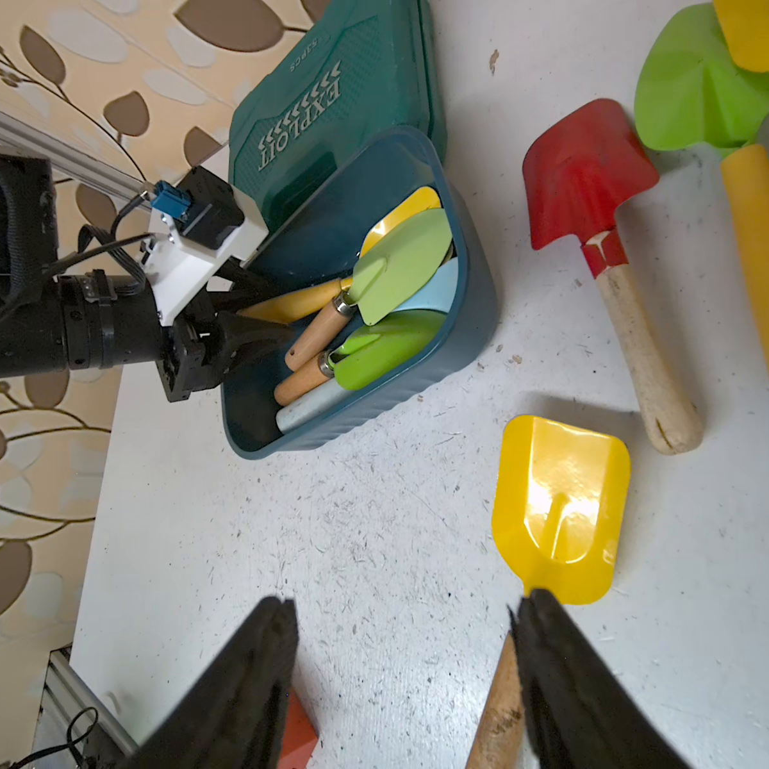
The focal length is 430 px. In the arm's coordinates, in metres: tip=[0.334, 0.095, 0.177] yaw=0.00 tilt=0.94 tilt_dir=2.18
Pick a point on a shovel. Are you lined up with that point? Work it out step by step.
Shovel: at (588, 166)
Where the gripper would land if lowered straight down: (589, 556)
Gap right in the picture ≈ 0.023 m
Gap up in the picture ≈ 0.189 m
Picture right, in the arm's axes = (cos(yaw), sin(yaw)) = (cos(0.00), sin(0.00)) = (1.000, 0.000)
Picture up, in the arm's axes = (-sin(yaw), cos(yaw)) = (0.000, 1.000)
Move = gap right * picture right + gap up * picture up = 0.023 * (1.000, 0.000) + 0.189 * (0.000, 1.000) = (0.023, 0.189) m
Target = tip + move = (0.334, 0.095) + (0.023, 0.189) = (0.357, 0.284) m
Distance to move = sqrt(0.023^2 + 0.189^2) = 0.190 m
Lined up (within 0.02 m)? 0.190 >= 0.02, so no
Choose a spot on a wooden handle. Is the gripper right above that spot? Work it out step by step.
Wooden handle: at (674, 423)
Where the gripper would land if lowered straight down: (589, 556)
Gap right in the picture ≈ 0.044 m
Gap up in the picture ≈ 0.057 m
Picture right, in the arm's axes = (cos(yaw), sin(yaw)) = (cos(0.00), sin(0.00)) = (1.000, 0.000)
Picture up, in the arm's axes = (-sin(yaw), cos(yaw)) = (0.000, 1.000)
Move = gap right * picture right + gap up * picture up = 0.044 * (1.000, 0.000) + 0.057 * (0.000, 1.000) = (0.044, 0.057) m
Target = tip + move = (0.334, 0.095) + (0.044, 0.057) = (0.378, 0.152) m
Distance to move = sqrt(0.044^2 + 0.057^2) = 0.072 m
Lined up (within 0.02 m)? 0.072 >= 0.02, so no
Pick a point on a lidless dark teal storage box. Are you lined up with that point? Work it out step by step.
Lidless dark teal storage box: at (311, 252)
Where the gripper would land if lowered straight down: (589, 556)
Gap right in the picture ≈ -0.189 m
Gap up in the picture ≈ 0.208 m
Picture right, in the arm's axes = (cos(yaw), sin(yaw)) = (cos(0.00), sin(0.00)) = (1.000, 0.000)
Picture up, in the arm's axes = (-sin(yaw), cos(yaw)) = (0.000, 1.000)
Move = gap right * picture right + gap up * picture up = -0.189 * (1.000, 0.000) + 0.208 * (0.000, 1.000) = (-0.189, 0.208) m
Target = tip + move = (0.334, 0.095) + (-0.189, 0.208) = (0.145, 0.303) m
Distance to move = sqrt((-0.189)^2 + 0.208^2) = 0.281 m
Lined up (within 0.02 m)? 0.281 >= 0.02, so no
